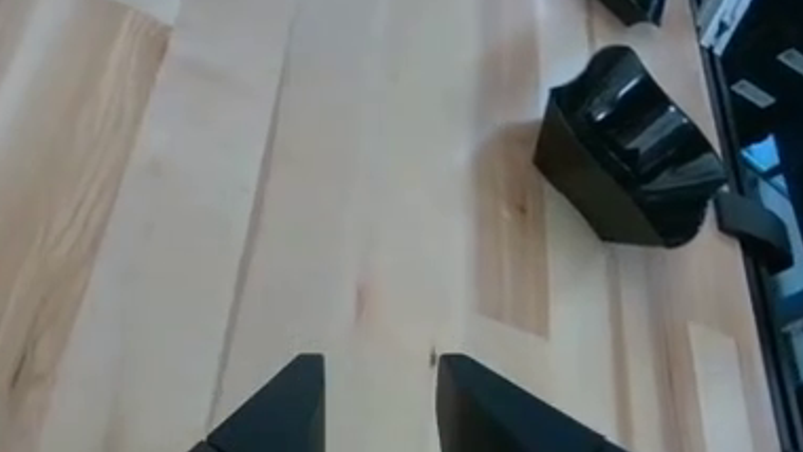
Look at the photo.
Left or right: which way must the jaws travel to line up with the glossy black dish at pixel (626,157)?
Right, as far as I can tell.

Tool tip moves 10 centimeters along its heading. Still short of the glossy black dish at pixel (626,157) afterwards? (Y/N)
Y.

